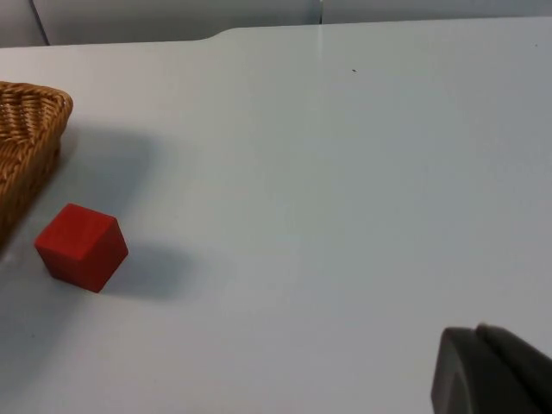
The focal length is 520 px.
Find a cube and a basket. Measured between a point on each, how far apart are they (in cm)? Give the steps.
Cube: at (81, 246), depth ≈ 42.9 cm
Basket: at (35, 112), depth ≈ 57.6 cm
Gap in the image plane ≈ 17.3 cm
Depth gap = 57.6 - 42.9 = 14.7 cm
Distance = √(gap in the image plane² + depth gap²) = √(17.3² + 14.7²) = 22.7 cm
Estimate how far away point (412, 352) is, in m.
0.414
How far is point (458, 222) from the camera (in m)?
0.503
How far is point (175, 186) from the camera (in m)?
0.548
